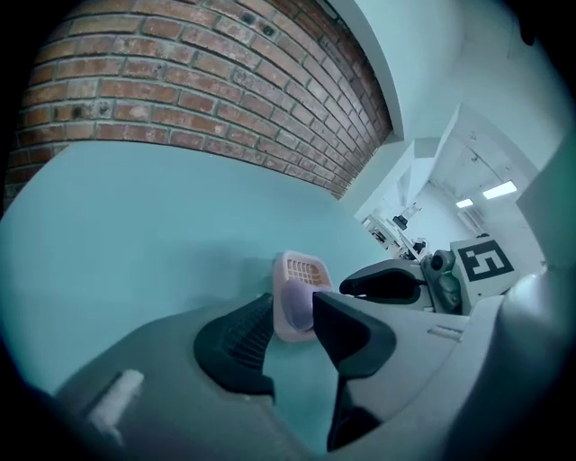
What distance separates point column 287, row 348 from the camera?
The distance between the lens and point column 287, row 348 is 0.131 metres.
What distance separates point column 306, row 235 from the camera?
The distance between the lens and point column 306, row 235 is 0.343 metres.
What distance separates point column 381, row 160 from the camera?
The distance between the lens and point column 381, row 160 is 0.874 metres.
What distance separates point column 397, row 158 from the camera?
The distance between the lens and point column 397, row 158 is 0.788 metres.
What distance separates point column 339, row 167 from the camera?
The distance between the lens and point column 339, row 167 is 0.821 metres.
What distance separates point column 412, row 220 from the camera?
The distance between the lens and point column 412, row 220 is 3.951 metres.
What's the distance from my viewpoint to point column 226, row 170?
The z-distance from the camera to point column 226, row 170 is 0.362 metres.
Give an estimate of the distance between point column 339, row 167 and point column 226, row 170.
From point column 339, row 167 to point column 226, row 170 it is 0.726 metres.
